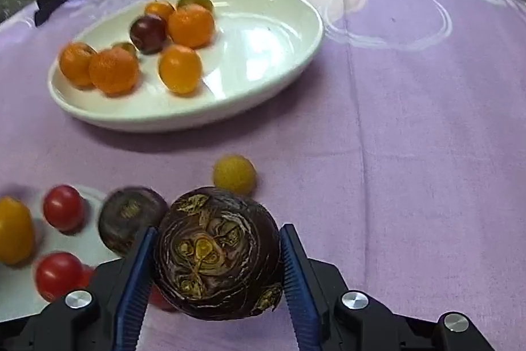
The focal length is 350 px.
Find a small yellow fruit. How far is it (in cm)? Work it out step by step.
Position in the image: (233, 171)
Edge pixels: (213, 166), (256, 180)
Size in pixels = √((256 - 213)² + (180 - 166)²) = 45 px
Physical size ≈ 2.6 cm
Depth = focal length × physical size / size in pixels = 350 × 2.6 / 45 = 20.2 cm
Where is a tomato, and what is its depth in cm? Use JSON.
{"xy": [62, 205], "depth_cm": 20.0}
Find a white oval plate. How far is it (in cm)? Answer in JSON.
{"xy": [268, 32], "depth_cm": 33.8}
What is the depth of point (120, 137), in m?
0.27
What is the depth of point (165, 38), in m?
0.34
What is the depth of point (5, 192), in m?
0.25
